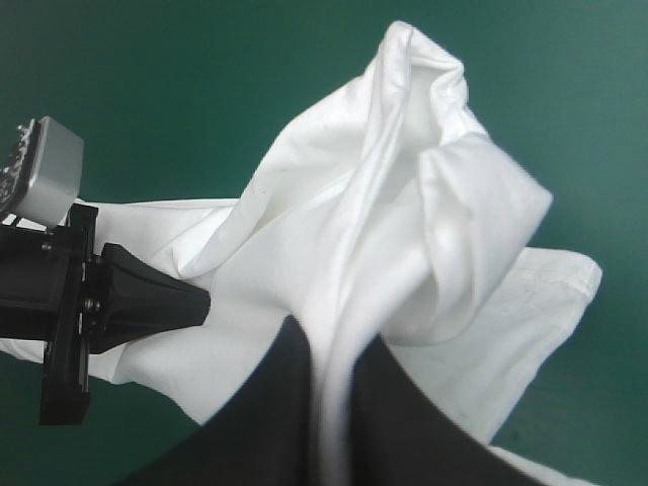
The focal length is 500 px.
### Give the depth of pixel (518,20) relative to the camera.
Roughly 26.4 cm

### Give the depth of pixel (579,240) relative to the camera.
Roughly 24.1 cm

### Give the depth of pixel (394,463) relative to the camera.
Roughly 6.4 cm

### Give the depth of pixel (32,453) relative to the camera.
Roughly 43.0 cm

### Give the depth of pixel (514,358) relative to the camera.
Roughly 23.6 cm

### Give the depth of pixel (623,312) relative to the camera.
Roughly 23.0 cm

